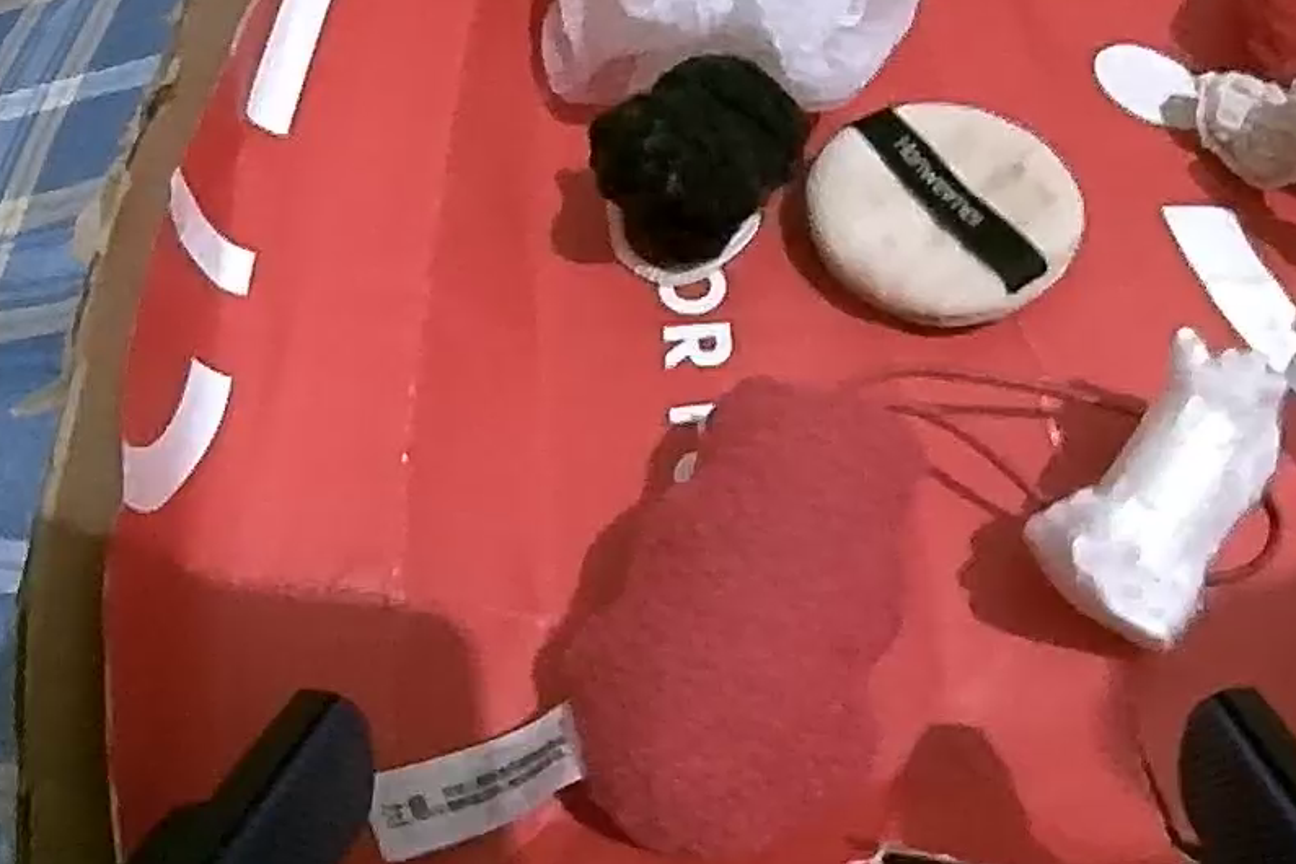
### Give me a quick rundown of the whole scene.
A red surface with white printing holds several small soft items, including a fuzzy red piece with a label, a round pale puff with a black strap, and a dark fluffy item. A shiny white object sits on the right, and blue plaid fabric shows along the left edge. Two dark gripper fingers come in from the bottom corners.

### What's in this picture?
It's a wrist-camera view of assorted small, mostly soft items spread on a red printed surface between two gripper fingers.

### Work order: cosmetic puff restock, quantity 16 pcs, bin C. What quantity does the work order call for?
It calls for 16 pcs.

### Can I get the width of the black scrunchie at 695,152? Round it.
About 4cm, judging by the image.

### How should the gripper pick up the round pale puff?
Pinch it gently by the rim or the black strap, since it looks soft.

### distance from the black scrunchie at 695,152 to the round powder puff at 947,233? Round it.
That's roughly 5cm.

